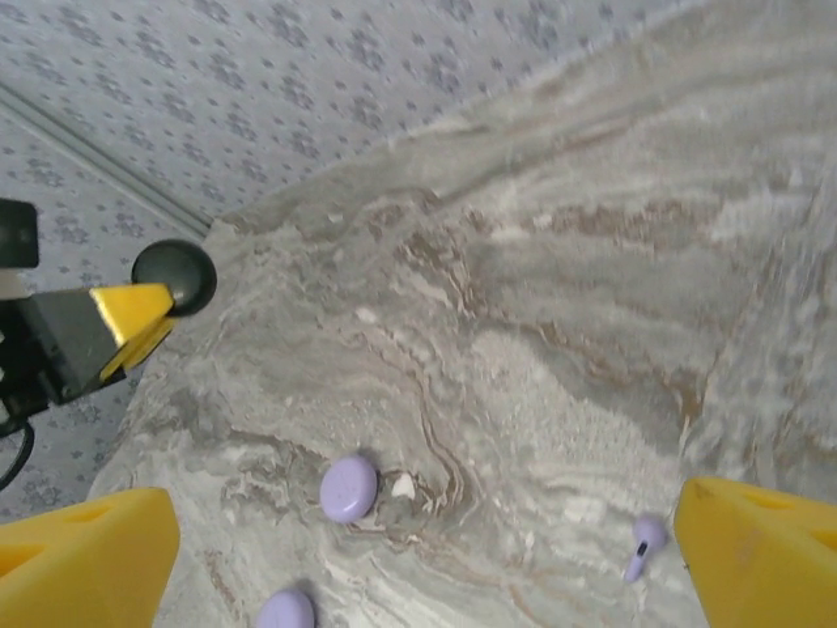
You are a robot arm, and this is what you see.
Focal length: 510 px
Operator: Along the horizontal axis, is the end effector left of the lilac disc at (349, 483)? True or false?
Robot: False.
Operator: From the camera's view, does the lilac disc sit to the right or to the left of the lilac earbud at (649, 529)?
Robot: Left.
